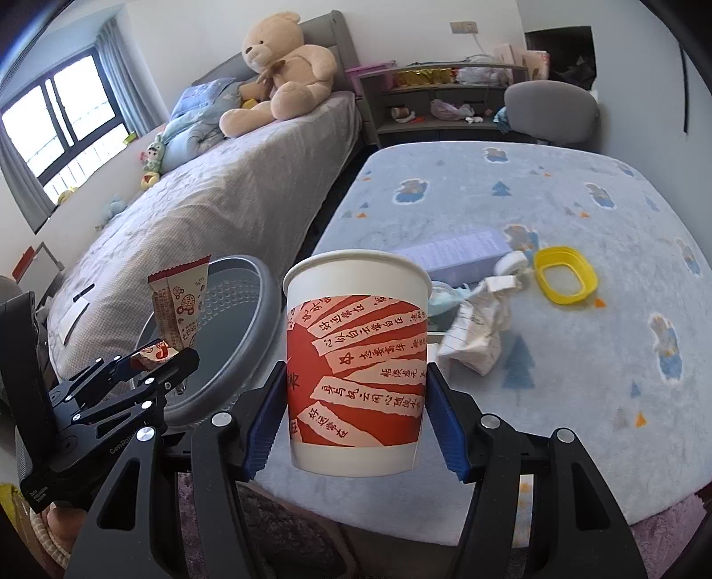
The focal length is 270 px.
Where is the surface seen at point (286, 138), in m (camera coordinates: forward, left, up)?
(0.869, 0.261, 0.594)

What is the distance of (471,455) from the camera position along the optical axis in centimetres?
6.2

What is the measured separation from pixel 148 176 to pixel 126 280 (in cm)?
149.3

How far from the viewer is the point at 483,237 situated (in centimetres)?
26.3

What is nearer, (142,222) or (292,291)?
(292,291)

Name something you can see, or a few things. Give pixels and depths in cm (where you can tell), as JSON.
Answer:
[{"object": "yellow plastic ring", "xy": [566, 275]}, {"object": "lilac carton", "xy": [462, 254], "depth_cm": 25.5}, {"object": "white paper cup", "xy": [357, 366], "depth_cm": 8.8}, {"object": "low table", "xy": [555, 187], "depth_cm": 34.3}]

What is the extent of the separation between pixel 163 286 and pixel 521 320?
0.295m

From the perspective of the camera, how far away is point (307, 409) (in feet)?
0.291

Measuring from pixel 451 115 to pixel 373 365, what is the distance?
4.542 ft

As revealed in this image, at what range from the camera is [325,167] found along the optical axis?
1.121 metres

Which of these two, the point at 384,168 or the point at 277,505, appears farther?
the point at 384,168

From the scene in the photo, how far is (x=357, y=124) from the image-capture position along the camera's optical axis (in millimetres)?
1357

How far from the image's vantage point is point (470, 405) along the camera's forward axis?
0.267 feet

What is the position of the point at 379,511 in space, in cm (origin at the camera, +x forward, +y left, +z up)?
(15.6, -1.6, -15.6)

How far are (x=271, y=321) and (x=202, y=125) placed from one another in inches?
66.97

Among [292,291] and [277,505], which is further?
[277,505]

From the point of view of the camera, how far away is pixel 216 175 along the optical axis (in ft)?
2.184

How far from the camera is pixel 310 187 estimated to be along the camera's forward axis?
103.6 cm
